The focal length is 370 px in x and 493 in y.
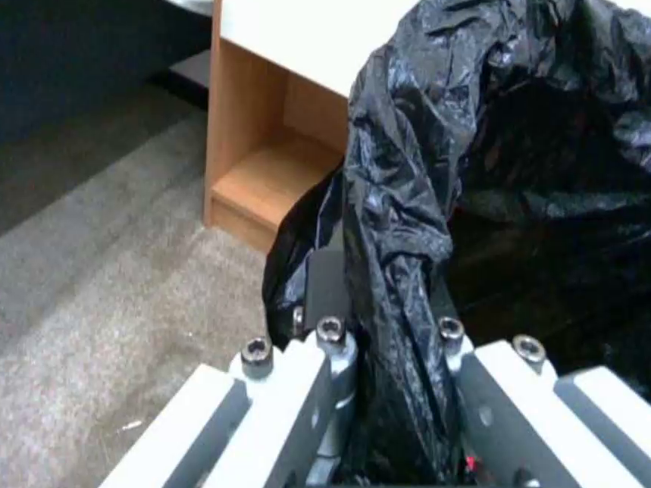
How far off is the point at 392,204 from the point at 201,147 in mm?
849

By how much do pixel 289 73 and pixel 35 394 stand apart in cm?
64.2

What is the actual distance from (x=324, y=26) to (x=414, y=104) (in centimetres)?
42.8

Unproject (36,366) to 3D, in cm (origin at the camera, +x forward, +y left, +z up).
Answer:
(47.2, 36.7, -11.7)

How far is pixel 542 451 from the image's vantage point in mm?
64

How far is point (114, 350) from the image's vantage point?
51.1cm

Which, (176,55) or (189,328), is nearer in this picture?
(189,328)

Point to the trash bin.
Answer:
[498,124]

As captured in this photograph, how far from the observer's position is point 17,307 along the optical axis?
1.686 feet

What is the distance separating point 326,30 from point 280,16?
0.07 m

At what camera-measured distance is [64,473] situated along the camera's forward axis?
16.04 inches

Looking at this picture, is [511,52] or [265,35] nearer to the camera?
[511,52]

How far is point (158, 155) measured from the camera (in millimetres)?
814

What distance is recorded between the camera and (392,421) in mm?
88

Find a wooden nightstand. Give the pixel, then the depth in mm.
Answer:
(257, 124), 769 mm

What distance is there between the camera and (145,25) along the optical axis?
573 mm

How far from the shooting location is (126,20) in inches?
21.15

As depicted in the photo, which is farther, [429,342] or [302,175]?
[302,175]

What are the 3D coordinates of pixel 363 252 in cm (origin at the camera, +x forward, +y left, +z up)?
(9.7, -1.0, -0.2)
